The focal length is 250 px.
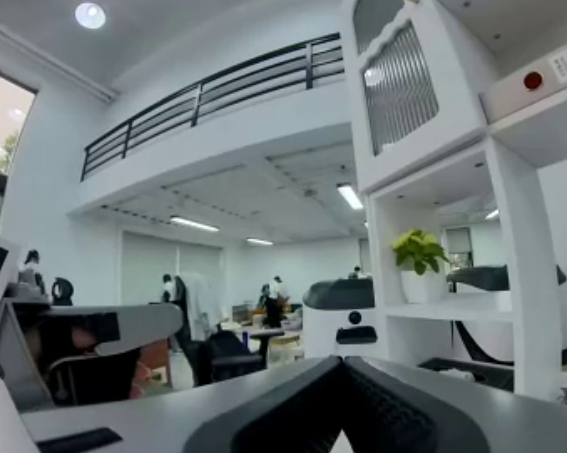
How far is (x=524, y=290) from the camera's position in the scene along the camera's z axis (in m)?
0.221

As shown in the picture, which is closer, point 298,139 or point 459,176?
point 459,176

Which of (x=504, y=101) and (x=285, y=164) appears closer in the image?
(x=504, y=101)

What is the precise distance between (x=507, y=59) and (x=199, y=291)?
1.694 m

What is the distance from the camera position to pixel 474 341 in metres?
0.809

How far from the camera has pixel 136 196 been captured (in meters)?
4.083

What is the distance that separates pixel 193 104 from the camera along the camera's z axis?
320.4 cm

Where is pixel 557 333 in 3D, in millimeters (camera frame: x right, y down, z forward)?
(461, 190, 253)

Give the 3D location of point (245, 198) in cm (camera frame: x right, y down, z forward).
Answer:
(-64.8, -47.2, 431.0)

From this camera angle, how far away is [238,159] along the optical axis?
111.99 inches

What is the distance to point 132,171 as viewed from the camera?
3.326 m

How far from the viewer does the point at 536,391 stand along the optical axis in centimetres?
19.8

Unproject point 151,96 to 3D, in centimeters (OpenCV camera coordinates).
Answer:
(-215.9, -202.7, 374.3)

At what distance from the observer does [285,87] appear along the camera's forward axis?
8.572 ft

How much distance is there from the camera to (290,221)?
528.8 centimetres

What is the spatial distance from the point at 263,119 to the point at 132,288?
4388 mm

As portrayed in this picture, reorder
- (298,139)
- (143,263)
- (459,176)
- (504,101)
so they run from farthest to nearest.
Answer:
(143,263) → (298,139) → (459,176) → (504,101)

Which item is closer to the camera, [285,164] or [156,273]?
[285,164]

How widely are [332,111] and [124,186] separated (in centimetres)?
288.9

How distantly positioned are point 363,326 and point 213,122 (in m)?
2.609

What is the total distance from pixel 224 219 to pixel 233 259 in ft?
5.776

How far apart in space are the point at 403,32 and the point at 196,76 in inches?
145.28

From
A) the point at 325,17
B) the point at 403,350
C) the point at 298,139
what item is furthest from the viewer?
the point at 325,17
